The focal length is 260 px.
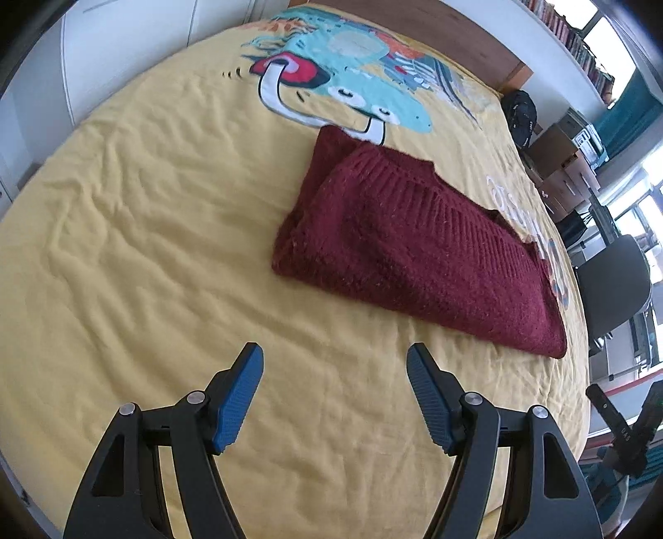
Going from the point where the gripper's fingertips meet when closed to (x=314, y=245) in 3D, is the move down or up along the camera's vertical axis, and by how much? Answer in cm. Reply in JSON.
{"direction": "up", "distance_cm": 6.2}

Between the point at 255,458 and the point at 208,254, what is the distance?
178 mm

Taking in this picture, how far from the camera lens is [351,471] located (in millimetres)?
177

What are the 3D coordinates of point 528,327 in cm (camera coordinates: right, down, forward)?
(28.1, 7.0, 27.8)

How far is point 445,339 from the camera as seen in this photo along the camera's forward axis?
0.260m

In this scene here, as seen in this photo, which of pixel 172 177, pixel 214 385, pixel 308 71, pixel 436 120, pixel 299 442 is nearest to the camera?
pixel 214 385

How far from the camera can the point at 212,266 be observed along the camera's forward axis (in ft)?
0.666

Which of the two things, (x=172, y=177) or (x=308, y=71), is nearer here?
(x=172, y=177)

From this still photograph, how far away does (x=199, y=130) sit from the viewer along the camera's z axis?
262mm

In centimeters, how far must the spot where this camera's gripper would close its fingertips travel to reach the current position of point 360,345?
10.1

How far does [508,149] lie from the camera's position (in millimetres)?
836

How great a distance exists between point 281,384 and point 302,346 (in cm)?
3.7

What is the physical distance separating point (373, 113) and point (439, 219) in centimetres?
28.6

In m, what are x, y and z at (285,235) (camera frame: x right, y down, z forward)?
(-0.043, -0.039, 0.230)

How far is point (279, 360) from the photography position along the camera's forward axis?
0.196 m

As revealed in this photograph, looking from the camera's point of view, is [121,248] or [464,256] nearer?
[121,248]

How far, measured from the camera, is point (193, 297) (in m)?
0.189

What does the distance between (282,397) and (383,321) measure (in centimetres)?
11.9

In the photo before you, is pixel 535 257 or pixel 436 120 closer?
pixel 535 257

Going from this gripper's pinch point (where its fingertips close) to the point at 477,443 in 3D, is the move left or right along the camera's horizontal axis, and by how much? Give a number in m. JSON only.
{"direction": "right", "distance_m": 0.040}

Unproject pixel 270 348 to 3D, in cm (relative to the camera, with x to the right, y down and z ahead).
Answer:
(-5.0, 5.7, 19.7)

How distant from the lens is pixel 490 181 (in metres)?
0.490

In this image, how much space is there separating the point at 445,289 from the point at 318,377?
0.149m

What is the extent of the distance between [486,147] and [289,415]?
881 mm

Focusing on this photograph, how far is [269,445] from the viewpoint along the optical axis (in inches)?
6.58

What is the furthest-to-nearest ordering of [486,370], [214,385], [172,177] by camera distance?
[486,370] > [172,177] > [214,385]

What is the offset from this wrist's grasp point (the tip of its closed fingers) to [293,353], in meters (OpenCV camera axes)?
(-0.031, 0.028, 0.072)
